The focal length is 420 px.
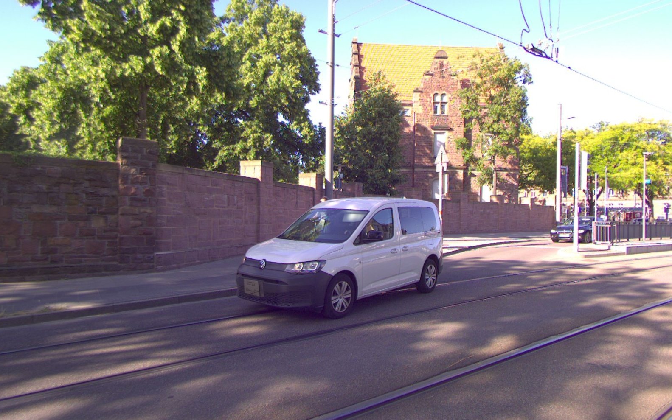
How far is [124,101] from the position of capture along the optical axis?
17.6 m

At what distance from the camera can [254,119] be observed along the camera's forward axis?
32552 mm

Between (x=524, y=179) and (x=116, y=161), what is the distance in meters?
62.8

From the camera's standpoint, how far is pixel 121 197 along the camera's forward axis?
871 cm

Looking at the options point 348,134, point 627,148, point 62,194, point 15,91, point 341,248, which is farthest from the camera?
point 627,148

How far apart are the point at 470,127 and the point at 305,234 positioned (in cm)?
4101

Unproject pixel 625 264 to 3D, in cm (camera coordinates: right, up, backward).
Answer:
(855, -156, -1240)

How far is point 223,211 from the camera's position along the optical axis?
37.3 feet

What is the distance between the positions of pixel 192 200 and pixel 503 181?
133ft

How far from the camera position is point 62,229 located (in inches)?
322

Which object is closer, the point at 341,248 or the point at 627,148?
the point at 341,248

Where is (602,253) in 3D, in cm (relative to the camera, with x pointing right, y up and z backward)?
(978, -155, -1544)

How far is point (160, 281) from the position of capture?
770cm

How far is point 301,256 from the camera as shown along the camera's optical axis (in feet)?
21.3

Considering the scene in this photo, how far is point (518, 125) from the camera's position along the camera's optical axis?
37.9m

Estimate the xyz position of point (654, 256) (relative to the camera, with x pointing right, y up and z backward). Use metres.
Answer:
(11.45, -1.60, -15.10)

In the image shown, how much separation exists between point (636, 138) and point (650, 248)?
37.4 m

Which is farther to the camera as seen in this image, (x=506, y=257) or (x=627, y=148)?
(x=627, y=148)

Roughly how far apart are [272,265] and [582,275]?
7859mm

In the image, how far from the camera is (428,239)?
8.30 meters

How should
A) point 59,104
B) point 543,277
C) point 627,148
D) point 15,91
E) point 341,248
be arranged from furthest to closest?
point 627,148, point 15,91, point 59,104, point 543,277, point 341,248

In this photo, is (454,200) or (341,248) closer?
(341,248)

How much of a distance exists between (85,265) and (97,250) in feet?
1.18
